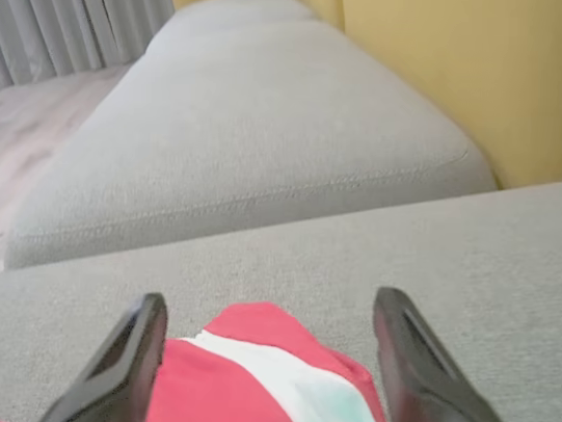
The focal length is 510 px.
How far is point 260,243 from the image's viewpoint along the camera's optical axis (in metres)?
0.364

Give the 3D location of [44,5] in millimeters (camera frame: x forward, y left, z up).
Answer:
(3376, 1520, 1310)

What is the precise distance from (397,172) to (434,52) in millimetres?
299

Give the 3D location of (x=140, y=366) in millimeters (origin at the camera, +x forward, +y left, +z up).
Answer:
(86, 24, -27)

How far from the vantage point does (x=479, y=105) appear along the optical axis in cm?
63.4

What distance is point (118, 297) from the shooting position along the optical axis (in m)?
0.321

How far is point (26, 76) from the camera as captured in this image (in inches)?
139.46

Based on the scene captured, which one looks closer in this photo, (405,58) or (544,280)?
(544,280)

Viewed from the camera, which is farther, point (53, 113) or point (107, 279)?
point (53, 113)

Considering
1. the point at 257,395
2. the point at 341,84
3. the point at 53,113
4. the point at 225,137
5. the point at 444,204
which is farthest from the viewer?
the point at 53,113

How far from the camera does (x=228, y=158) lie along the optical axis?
0.589 m

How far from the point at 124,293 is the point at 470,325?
0.684 feet

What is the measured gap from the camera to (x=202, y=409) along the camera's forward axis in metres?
0.142

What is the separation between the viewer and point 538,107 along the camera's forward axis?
20.83 inches

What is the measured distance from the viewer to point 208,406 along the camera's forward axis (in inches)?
5.60

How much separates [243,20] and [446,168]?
120.9cm

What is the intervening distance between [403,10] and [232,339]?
850 millimetres

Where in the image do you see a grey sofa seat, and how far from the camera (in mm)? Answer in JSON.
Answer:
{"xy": [242, 123], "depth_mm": 667}
